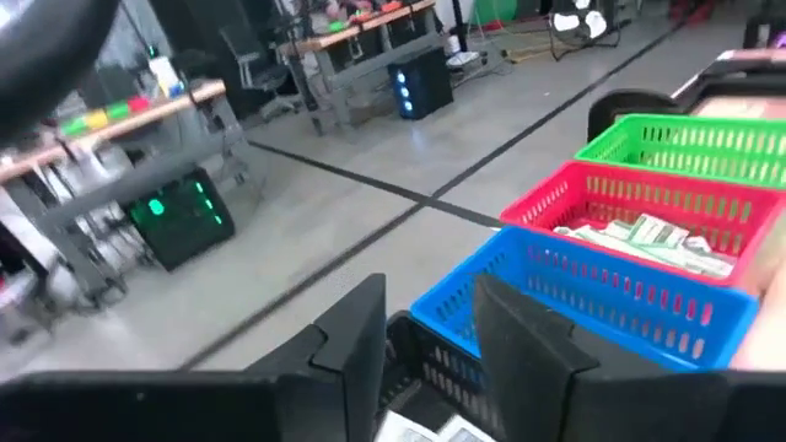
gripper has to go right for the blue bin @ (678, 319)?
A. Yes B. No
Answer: A.
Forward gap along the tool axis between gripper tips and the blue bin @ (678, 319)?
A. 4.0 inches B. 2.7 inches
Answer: A.
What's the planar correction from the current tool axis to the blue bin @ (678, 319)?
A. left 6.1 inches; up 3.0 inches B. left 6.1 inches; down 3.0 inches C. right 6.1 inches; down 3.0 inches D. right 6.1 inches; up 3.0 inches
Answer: C.
